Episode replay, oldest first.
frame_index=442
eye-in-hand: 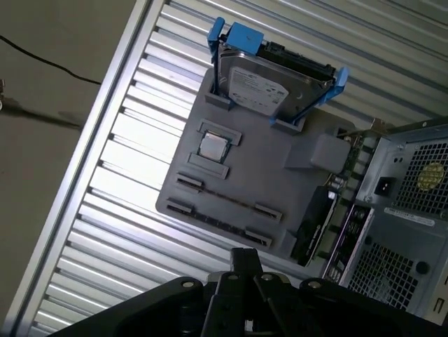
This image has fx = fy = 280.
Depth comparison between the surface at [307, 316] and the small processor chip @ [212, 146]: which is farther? The small processor chip @ [212, 146].
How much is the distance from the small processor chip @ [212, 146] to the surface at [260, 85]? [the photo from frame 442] About 11.7 centimetres.
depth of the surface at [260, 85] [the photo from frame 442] About 26.9 centimetres.
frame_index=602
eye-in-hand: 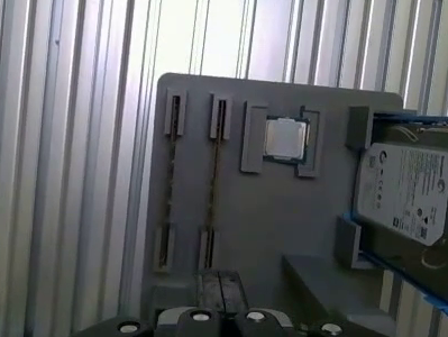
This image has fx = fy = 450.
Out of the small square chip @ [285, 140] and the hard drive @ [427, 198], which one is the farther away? The small square chip.
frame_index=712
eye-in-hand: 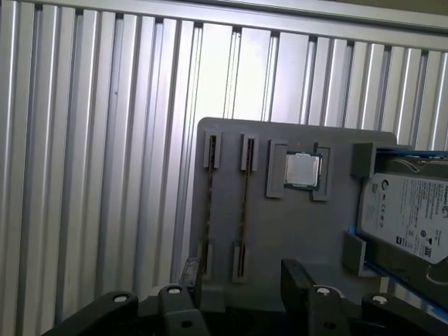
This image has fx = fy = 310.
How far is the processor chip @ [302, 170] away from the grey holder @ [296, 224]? About 5.7 centimetres.
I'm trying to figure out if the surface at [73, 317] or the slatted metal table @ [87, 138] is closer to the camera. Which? The surface at [73, 317].
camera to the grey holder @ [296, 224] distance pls About 31.4 centimetres.
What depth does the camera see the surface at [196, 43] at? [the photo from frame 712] About 30.8 centimetres.
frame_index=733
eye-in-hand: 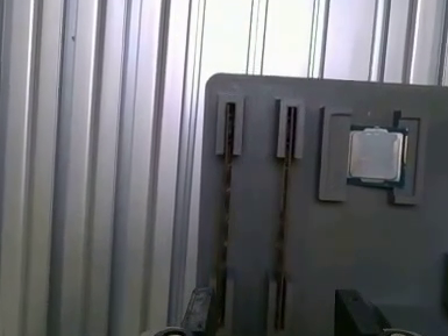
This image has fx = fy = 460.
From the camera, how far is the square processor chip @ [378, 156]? About 27.7 centimetres.
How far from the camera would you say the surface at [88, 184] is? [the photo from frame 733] About 29.6 centimetres.
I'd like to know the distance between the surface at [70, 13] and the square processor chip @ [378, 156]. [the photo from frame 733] About 21.0 centimetres.
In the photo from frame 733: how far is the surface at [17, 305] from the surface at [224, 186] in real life About 15.4 centimetres.
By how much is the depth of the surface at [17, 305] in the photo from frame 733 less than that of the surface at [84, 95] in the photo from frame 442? 79.2 centimetres.
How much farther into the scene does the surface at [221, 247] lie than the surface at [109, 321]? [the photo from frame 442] About 29.6 centimetres.
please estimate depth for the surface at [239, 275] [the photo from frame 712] About 29.6 centimetres.
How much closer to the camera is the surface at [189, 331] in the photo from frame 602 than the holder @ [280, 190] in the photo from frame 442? 26.6 centimetres.
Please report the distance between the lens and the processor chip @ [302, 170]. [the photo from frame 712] About 30.3 centimetres.
